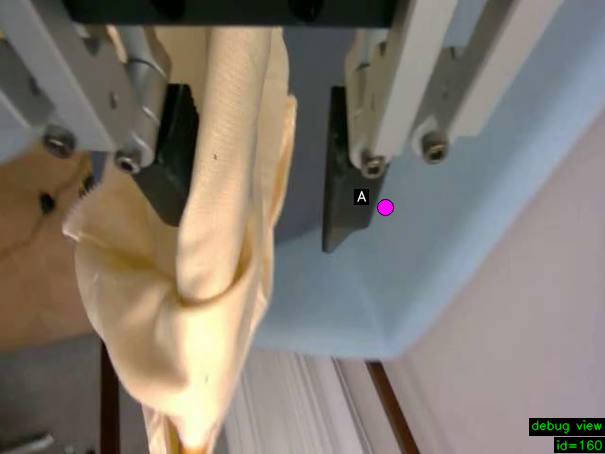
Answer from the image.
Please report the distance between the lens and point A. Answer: About 0.811 m
